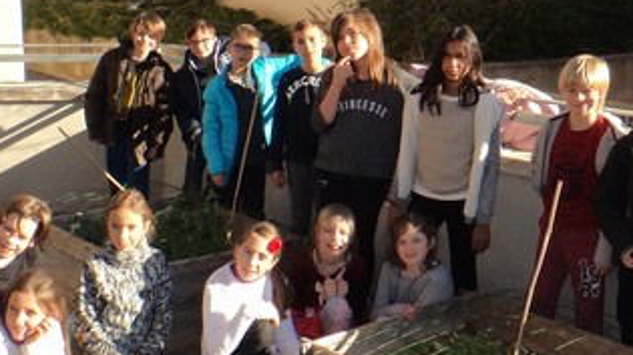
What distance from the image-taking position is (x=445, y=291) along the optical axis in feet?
17.7

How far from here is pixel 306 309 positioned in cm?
558

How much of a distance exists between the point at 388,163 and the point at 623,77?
1246 cm

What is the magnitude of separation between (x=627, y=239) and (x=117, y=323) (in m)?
2.21

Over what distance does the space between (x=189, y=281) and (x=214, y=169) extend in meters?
1.01

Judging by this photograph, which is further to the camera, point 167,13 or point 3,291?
point 167,13

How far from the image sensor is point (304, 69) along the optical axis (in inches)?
247

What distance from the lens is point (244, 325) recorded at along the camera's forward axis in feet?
16.5

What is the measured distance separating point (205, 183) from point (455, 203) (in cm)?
248

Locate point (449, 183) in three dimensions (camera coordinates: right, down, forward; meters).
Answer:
(0.63, 0.03, 5.53)

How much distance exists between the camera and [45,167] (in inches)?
348

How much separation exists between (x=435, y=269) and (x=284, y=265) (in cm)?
90

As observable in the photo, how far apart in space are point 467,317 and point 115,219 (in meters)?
1.69

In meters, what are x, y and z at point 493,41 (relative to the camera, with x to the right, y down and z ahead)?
(2.51, -1.94, 16.62)

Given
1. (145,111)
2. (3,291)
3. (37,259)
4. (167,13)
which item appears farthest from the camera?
(167,13)

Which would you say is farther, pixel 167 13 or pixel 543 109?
pixel 167 13

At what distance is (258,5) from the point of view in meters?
19.6

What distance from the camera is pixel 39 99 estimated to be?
8.77 metres

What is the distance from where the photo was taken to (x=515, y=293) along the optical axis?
17.9 ft

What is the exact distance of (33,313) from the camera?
431cm

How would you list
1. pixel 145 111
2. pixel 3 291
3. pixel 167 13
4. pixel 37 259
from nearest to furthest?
pixel 3 291 < pixel 37 259 < pixel 145 111 < pixel 167 13

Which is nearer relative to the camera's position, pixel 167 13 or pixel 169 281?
pixel 169 281

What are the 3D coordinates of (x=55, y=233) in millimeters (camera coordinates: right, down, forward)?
(-1453, 312, 6313)
